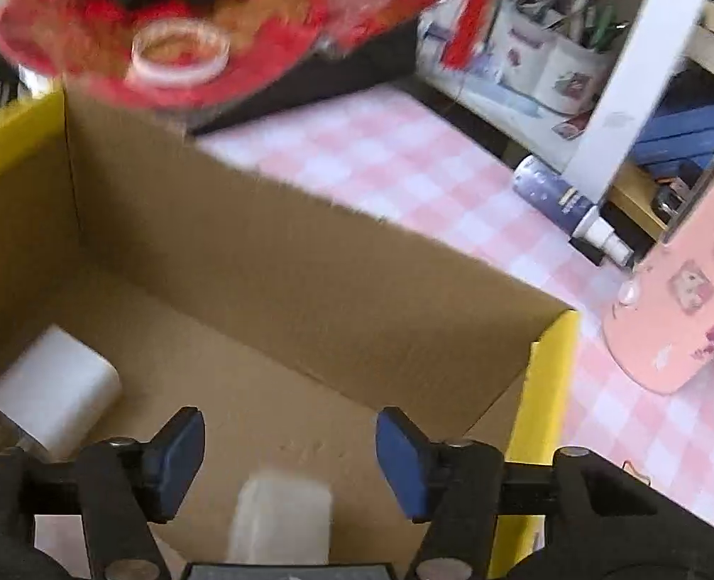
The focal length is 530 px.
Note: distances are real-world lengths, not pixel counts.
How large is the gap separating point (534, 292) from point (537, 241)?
0.237 meters

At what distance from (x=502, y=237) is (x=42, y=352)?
1.043 feet

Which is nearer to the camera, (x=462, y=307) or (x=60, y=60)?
(x=462, y=307)

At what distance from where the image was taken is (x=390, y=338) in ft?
0.719

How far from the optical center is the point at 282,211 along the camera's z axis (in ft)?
0.653

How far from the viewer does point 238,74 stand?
1.251 feet

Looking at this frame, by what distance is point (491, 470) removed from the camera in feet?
0.283

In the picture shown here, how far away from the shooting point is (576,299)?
1.199 feet

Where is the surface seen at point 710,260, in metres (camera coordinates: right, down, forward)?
(0.208, -0.017, 0.258)

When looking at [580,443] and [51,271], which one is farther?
[580,443]

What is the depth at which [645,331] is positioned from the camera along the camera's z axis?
1.021ft

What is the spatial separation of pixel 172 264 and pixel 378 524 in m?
0.160

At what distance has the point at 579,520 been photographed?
68mm

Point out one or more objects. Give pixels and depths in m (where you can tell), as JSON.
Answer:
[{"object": "charger", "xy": [55, 390], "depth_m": 0.200}, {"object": "pink canister", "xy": [711, 276], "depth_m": 0.261}, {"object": "box", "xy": [306, 276], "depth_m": 0.215}, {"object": "white block", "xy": [282, 521]}]

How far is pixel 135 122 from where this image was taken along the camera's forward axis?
0.650ft

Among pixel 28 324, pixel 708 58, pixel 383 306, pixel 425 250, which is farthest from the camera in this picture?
pixel 708 58

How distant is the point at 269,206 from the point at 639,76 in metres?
0.313

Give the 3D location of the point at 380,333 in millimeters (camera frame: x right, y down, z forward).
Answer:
(10, 18, 220)
